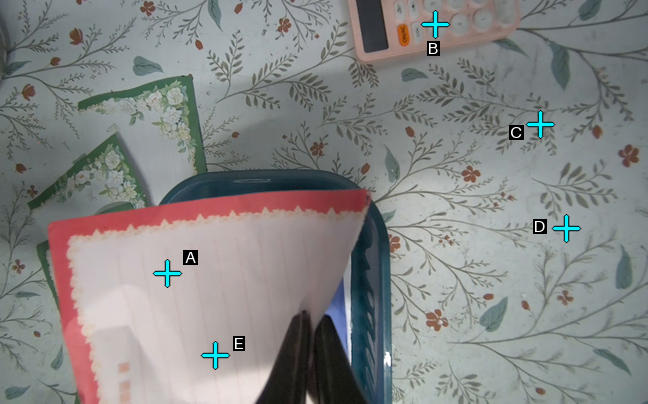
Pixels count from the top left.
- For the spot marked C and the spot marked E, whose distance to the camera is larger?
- The spot marked C
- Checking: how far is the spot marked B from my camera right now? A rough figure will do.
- About 19 centimetres
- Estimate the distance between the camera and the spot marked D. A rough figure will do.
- About 20 centimetres
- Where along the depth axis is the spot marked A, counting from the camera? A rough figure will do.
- About 9 centimetres
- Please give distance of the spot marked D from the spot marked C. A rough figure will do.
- About 9 centimetres
